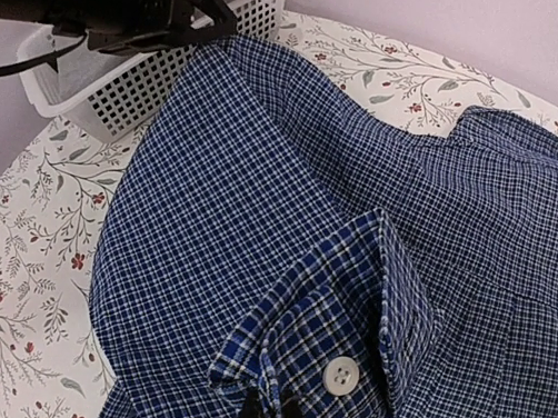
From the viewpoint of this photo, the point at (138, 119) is 41.7 centimeters away.
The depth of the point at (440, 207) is 30.5 centimeters.
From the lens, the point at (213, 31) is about 25.1 centimeters away.
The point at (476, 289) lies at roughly 27.7 centimeters from the camera.
